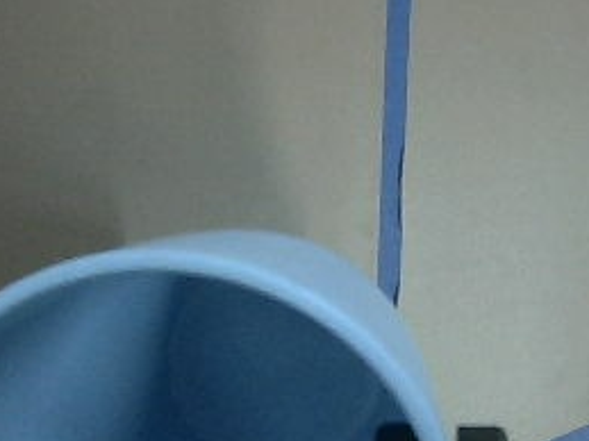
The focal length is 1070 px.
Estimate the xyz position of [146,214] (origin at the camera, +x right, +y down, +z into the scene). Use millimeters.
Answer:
(-33, -1, 240)

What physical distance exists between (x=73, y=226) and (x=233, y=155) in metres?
0.045

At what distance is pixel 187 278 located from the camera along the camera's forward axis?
233 millimetres

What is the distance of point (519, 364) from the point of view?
1.157ft

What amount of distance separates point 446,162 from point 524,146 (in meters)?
0.040

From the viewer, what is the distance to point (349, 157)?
0.926 feet

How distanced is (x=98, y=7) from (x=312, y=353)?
87 millimetres

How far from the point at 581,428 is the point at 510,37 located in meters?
0.153

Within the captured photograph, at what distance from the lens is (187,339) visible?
0.772 ft

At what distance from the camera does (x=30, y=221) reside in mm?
221

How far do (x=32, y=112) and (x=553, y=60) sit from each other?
0.615ft

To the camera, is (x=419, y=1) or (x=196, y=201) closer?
(x=196, y=201)

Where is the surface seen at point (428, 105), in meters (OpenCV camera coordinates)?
(0.038, -0.033, 0.302)

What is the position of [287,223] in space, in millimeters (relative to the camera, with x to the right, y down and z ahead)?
(-2, 1, 271)

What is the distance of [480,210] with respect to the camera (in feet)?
1.068

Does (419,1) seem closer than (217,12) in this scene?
No

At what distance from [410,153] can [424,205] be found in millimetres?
17

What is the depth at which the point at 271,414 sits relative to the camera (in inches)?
9.31

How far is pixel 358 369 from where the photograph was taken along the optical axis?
9.21 inches

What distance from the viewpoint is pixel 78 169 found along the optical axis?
0.745 ft
